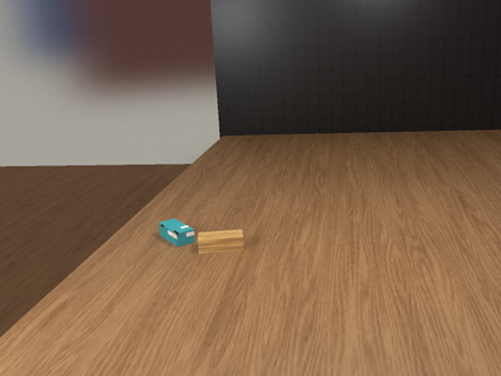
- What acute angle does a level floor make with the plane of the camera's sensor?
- 74 degrees
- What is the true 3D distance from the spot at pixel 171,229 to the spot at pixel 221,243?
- 10cm
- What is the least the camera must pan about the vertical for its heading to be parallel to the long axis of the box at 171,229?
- 33 degrees
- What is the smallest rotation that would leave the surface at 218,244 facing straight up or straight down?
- 90 degrees
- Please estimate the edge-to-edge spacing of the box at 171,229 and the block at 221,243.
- 2cm
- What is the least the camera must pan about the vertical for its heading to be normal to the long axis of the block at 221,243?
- 3 degrees
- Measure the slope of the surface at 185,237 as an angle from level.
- 90 degrees
